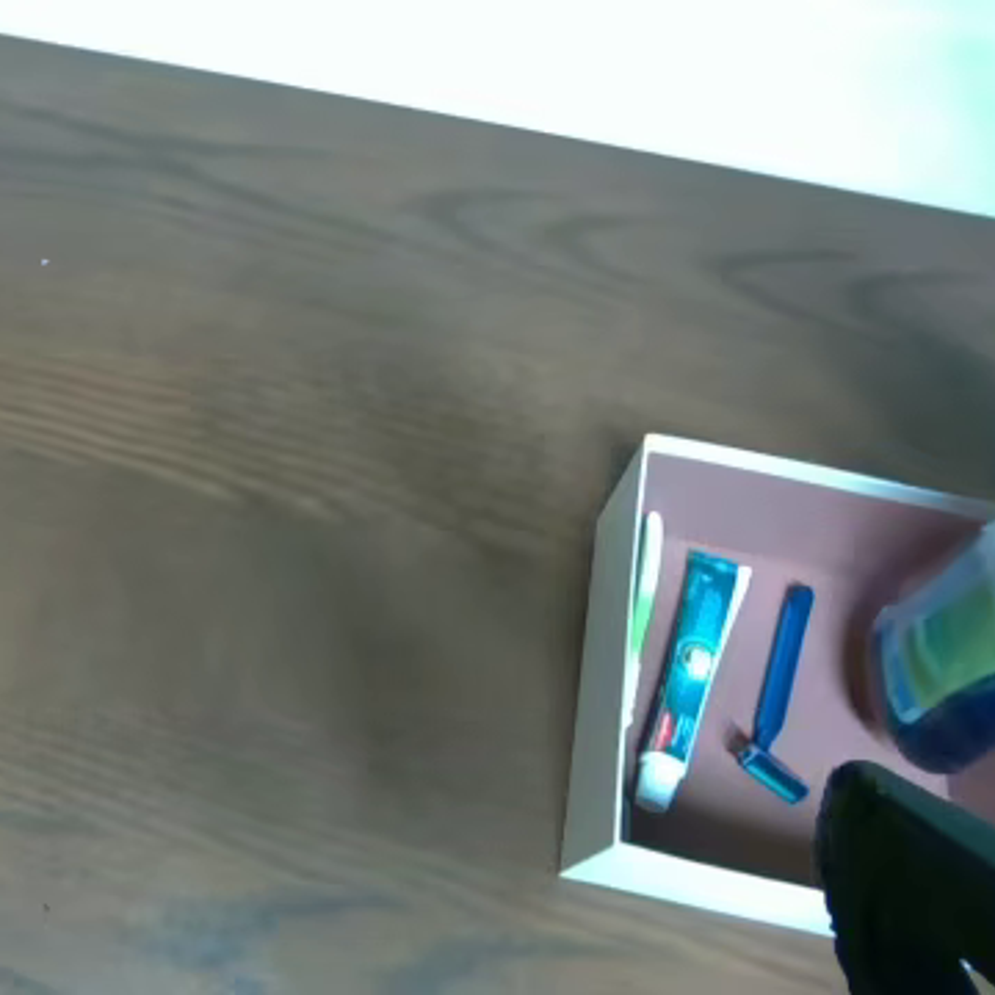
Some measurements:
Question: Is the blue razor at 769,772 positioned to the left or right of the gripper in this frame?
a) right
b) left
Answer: a) right

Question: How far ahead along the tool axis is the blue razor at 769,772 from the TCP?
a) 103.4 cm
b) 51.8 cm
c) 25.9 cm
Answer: c) 25.9 cm

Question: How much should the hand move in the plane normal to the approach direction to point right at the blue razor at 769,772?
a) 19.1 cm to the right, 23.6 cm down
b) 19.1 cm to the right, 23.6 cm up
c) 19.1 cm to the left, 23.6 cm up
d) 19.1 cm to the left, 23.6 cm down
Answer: a) 19.1 cm to the right, 23.6 cm down

